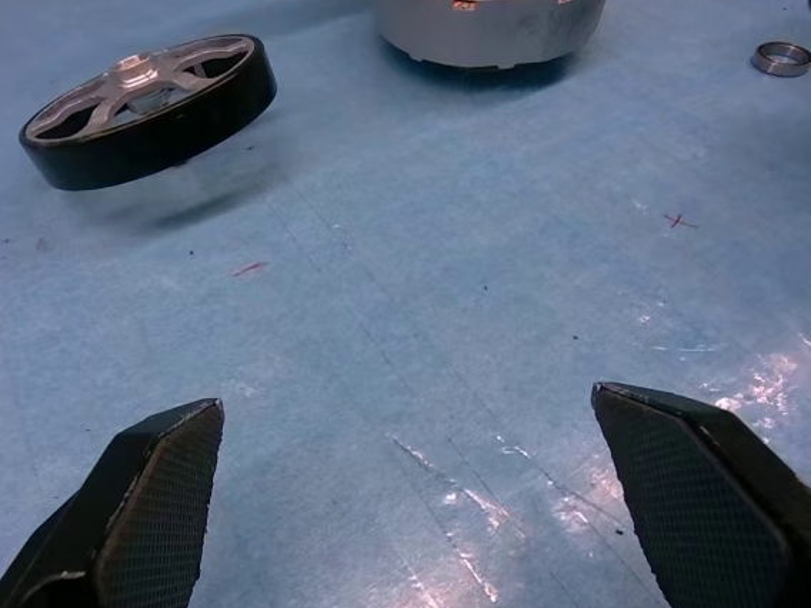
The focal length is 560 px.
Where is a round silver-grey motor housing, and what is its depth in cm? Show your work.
Pixel: (450, 26)
Opposite edges: (379, 27), (596, 27)
Apparent size = 596 - 379 = 217 px
Actual size ≈ 8.5 cm
Distance from the camera = focal length * actual size / apparent size = 560 * 8.5 / 217 = 21.9 cm
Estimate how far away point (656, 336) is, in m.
0.145
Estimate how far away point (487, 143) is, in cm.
19.9
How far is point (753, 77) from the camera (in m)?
0.215
